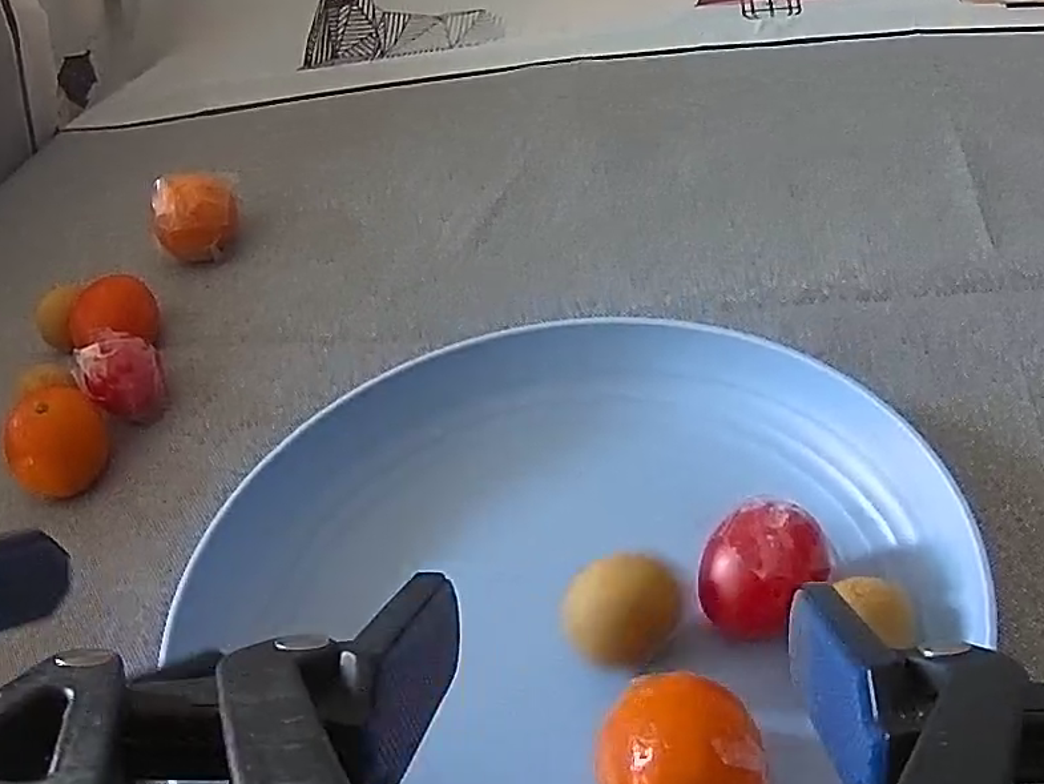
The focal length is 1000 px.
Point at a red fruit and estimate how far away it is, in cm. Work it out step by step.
Location: (764, 551)
Endpoints: (713, 624), (806, 512)
Apparent size = sqrt((806 - 713)^2 + (624 - 512)^2) = 146 px
Actual size ≈ 3.3 cm
Distance = focal length * actual size / apparent size = 1000 * 3.3 / 146 = 22.6 cm
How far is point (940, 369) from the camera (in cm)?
29.2
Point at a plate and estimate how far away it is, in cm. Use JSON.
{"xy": [498, 461], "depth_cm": 28.3}
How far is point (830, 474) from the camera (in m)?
0.25
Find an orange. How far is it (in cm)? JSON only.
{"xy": [682, 762], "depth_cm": 17.6}
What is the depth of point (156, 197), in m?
0.39
